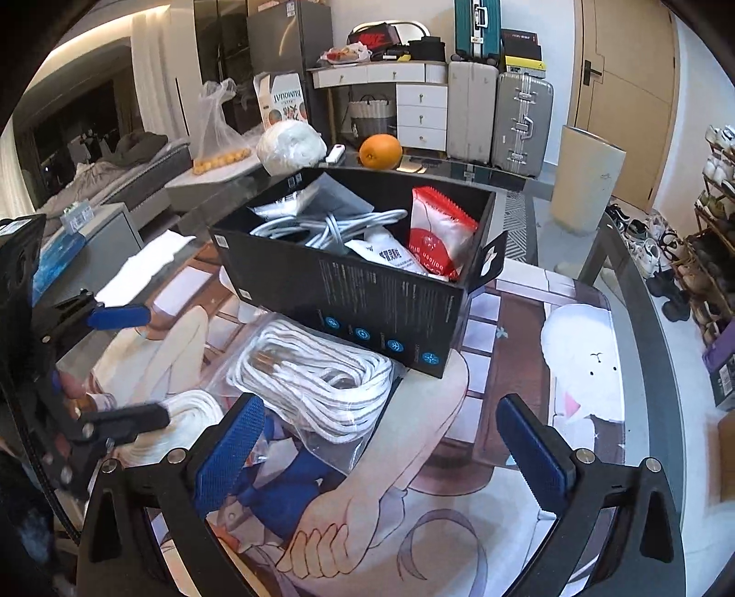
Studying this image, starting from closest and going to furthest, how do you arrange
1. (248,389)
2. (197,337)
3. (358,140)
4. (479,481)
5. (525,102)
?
(479,481) → (248,389) → (197,337) → (525,102) → (358,140)

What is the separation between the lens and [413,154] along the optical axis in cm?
176.8

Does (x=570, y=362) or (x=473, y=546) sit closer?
(x=473, y=546)

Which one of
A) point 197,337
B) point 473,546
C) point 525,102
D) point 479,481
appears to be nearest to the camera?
point 473,546

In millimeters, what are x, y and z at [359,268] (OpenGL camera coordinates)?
(-10, 23, -131)

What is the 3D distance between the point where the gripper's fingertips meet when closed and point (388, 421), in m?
0.031

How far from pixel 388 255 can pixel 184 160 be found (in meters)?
2.003

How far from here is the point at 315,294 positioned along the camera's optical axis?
16.2cm

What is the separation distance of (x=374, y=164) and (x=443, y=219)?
0.273 m

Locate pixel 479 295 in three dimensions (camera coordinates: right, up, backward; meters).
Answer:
(0.078, 0.018, -0.215)

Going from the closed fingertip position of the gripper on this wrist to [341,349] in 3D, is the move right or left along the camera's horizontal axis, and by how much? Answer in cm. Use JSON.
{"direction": "left", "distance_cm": 2.4}

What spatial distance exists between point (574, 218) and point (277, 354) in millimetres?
349

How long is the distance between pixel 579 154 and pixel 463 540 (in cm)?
35.8

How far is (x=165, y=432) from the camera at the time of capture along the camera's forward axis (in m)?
0.123

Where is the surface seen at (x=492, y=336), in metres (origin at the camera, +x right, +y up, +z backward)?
(0.078, -0.013, -0.187)

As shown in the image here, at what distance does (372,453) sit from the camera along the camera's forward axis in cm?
14.0

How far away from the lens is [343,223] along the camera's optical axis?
0.201 metres

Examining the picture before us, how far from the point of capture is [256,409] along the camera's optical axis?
0.323ft

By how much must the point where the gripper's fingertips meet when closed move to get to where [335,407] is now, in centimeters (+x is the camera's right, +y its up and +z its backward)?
(-2.4, -0.7, -0.3)

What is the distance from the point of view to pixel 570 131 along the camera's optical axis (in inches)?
8.16

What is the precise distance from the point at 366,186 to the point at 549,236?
222 millimetres

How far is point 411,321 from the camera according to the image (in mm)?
141

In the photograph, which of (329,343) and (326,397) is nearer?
(326,397)

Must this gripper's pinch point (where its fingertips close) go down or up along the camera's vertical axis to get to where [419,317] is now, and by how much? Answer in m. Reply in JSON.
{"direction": "up", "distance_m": 0.037}

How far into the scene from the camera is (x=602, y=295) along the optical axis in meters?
0.211

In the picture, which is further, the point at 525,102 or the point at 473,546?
the point at 525,102
